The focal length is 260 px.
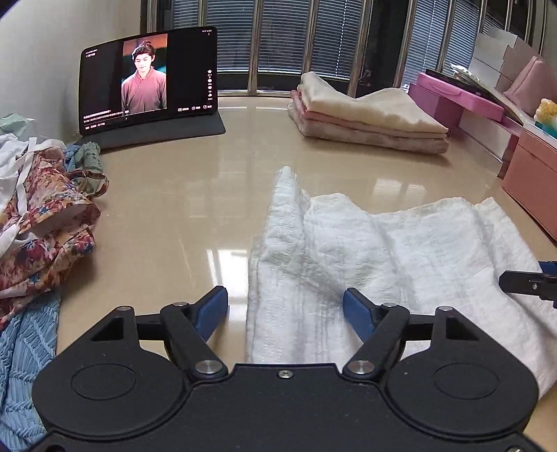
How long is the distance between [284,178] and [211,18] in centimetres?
57.6

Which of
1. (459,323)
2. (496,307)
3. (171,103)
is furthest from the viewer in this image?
(171,103)

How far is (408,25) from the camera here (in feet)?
1.512

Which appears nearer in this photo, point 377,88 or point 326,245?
point 326,245

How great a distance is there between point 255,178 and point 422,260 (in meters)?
0.185

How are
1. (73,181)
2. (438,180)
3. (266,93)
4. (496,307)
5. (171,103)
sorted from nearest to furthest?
(496,307)
(73,181)
(438,180)
(171,103)
(266,93)

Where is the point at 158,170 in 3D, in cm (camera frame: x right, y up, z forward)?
(-15.0, 6.9, 27.6)

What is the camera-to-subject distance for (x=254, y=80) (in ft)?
1.818

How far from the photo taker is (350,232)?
183 millimetres

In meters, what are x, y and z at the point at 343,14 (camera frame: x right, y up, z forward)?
(0.149, 0.555, 0.485)

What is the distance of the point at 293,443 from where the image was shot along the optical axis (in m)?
0.036

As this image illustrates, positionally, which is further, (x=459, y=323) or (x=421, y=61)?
(x=421, y=61)

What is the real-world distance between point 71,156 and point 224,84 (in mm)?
465

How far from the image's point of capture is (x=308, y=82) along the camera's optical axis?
41.2 cm

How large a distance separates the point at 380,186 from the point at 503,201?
25.2 cm

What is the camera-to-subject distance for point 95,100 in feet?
1.139

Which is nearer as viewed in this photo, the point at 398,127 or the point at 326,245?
the point at 326,245

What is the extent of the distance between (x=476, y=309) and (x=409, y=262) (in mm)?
71

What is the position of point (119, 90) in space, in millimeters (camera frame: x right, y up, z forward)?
(-309, 258, 360)

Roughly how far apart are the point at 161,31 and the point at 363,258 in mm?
520

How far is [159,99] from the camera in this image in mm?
394

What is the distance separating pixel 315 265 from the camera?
5.84 inches

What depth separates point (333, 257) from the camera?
167 millimetres
